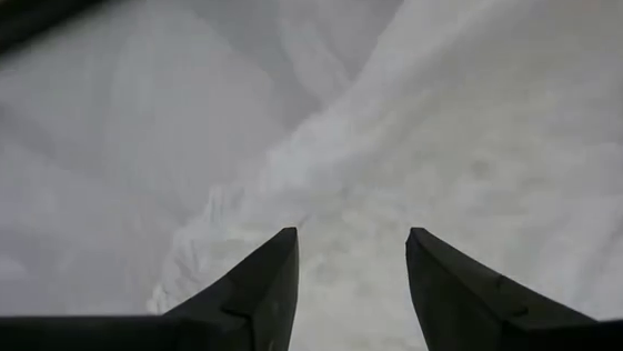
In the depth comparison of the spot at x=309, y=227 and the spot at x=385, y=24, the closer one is the spot at x=309, y=227.
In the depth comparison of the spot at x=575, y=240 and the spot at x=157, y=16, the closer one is the spot at x=575, y=240.
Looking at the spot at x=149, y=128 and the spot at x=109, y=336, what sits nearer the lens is the spot at x=109, y=336.
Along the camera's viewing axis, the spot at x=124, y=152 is 13.9 inches out.
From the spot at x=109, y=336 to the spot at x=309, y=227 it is 10.2 inches.
